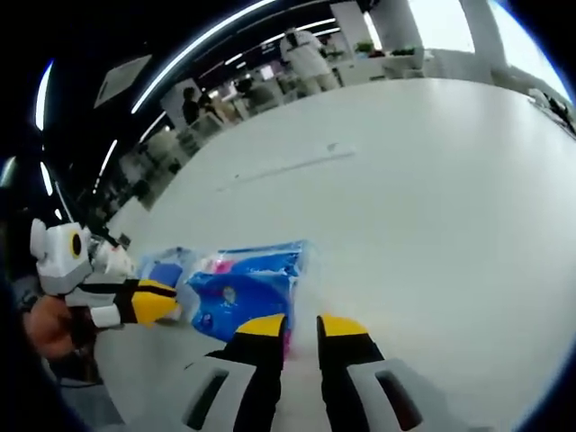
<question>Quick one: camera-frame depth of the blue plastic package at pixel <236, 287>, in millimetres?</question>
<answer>170 mm</answer>
